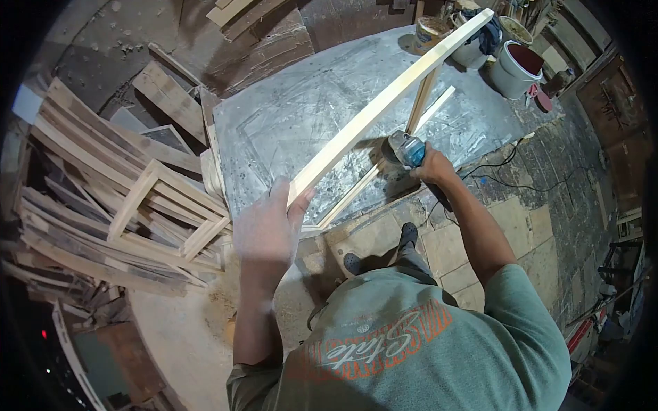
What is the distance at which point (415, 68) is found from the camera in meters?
0.240

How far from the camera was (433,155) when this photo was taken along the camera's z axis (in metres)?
0.444

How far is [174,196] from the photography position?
621mm

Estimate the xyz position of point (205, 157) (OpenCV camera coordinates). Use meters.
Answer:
(-0.500, -0.196, 0.759)

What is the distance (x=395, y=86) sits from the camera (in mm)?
244

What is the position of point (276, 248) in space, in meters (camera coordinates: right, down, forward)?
(-0.058, 0.047, 0.229)

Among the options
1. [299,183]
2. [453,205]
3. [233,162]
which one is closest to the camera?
[299,183]

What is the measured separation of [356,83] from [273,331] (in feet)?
2.460

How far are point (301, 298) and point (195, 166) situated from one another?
847 mm

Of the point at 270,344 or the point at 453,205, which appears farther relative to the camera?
the point at 453,205

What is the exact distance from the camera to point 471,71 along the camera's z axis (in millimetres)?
582

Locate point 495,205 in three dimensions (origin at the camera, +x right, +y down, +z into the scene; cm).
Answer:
(114.0, -0.1, 116.0)

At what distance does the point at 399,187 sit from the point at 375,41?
1.968ft

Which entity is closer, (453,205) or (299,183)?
(299,183)

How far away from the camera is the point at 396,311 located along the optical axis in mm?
253

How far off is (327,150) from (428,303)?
0.233 m

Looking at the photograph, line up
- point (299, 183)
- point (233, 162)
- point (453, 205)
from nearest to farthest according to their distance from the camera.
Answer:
point (299, 183) → point (453, 205) → point (233, 162)

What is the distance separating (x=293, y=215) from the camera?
25.5 cm

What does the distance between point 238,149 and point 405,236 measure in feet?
3.358

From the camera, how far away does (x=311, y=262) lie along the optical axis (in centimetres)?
128.3

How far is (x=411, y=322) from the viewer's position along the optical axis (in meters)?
0.210

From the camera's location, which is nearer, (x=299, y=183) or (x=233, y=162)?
(x=299, y=183)

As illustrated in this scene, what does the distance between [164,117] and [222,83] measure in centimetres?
33.8
